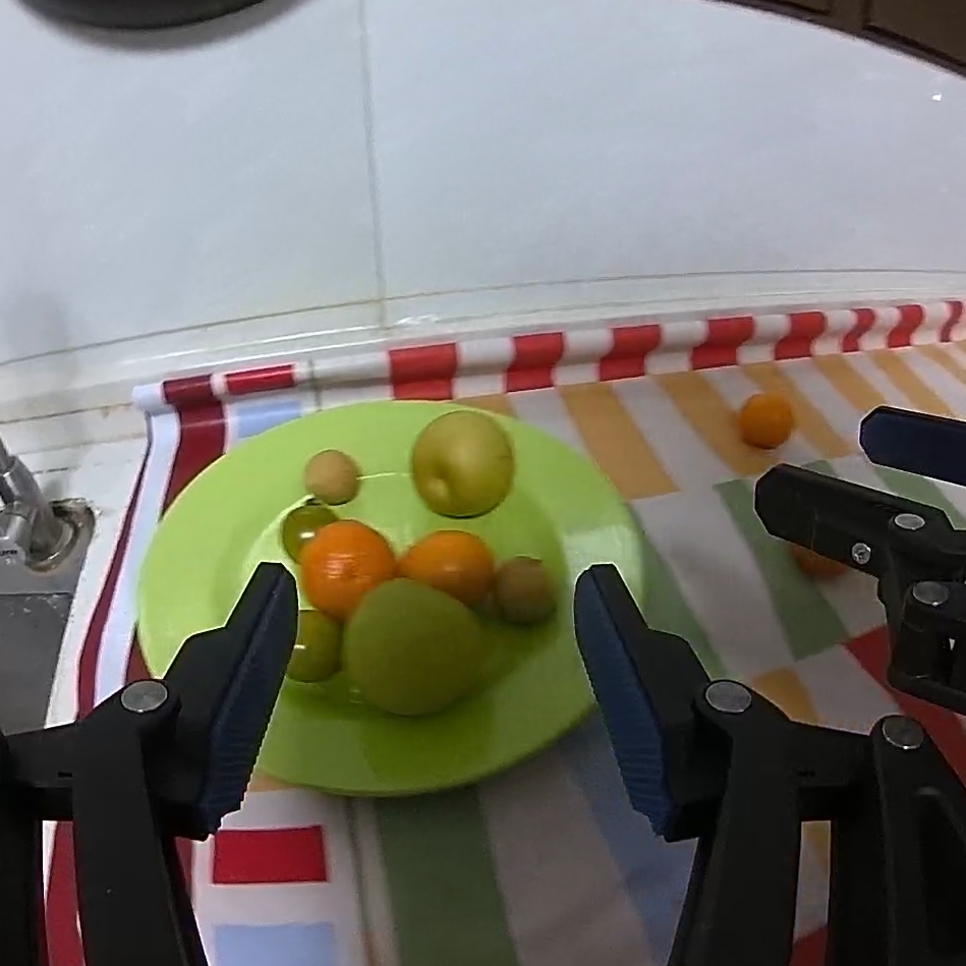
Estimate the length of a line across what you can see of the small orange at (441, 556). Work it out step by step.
Real size ≈ 3.5 cm
Endpoints: (413, 544), (493, 580)
Apparent size = √((493 − 413)² + (580 − 544)²) = 88 px
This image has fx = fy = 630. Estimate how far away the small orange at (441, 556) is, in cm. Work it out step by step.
Distance from the camera = focal length × real size ÷ apparent size = 630 × 3.5 ÷ 88 = 25.1 cm
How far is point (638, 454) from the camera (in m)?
0.340
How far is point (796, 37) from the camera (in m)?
0.300
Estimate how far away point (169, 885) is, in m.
0.046
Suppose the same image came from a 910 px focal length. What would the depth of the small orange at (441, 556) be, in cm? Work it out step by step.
Distance from the camera = focal length × real size ÷ apparent size = 910 × 3.5 ÷ 88 = 36.2 cm
